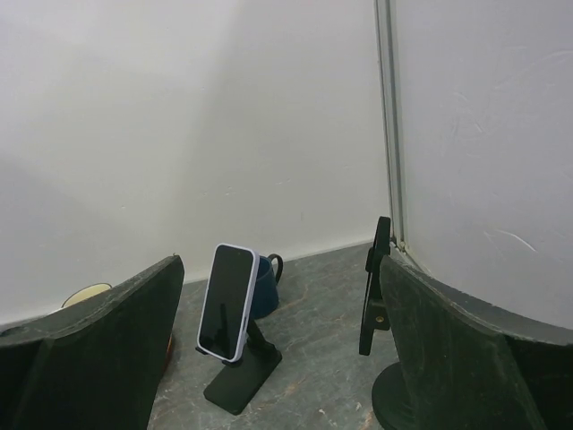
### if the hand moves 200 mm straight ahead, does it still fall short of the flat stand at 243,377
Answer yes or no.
No.

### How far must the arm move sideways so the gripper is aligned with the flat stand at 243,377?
59 mm left.

